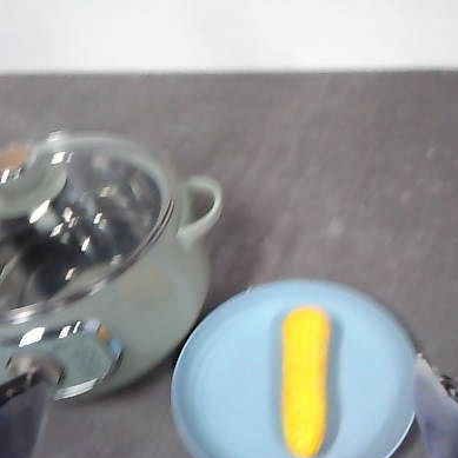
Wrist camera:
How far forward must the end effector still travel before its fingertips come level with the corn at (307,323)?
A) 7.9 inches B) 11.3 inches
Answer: B) 11.3 inches
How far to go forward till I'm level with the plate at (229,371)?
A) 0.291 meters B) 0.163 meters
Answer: A) 0.291 meters
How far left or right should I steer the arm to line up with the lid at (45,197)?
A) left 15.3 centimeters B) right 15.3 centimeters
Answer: A) left 15.3 centimeters
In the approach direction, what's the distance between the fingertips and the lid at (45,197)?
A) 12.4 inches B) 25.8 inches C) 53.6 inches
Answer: A) 12.4 inches
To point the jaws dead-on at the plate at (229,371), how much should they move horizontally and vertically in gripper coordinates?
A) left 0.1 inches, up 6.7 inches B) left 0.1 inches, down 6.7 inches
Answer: B) left 0.1 inches, down 6.7 inches
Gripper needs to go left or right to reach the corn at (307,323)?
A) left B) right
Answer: B) right
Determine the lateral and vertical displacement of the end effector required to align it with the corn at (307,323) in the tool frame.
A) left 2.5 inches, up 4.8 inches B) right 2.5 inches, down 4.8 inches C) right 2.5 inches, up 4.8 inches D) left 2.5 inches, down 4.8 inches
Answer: B) right 2.5 inches, down 4.8 inches
